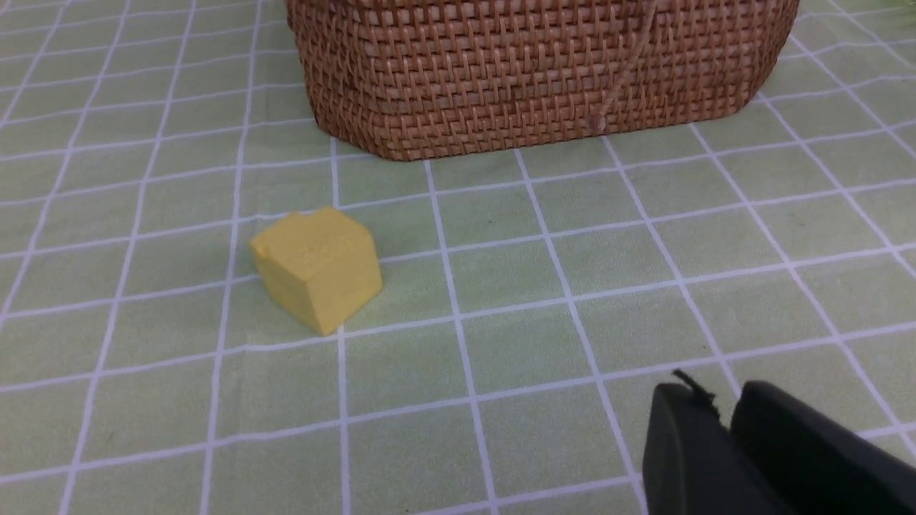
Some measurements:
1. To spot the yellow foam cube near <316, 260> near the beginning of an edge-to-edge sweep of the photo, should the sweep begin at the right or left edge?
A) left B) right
A)
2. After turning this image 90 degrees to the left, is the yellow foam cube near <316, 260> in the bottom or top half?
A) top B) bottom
B)
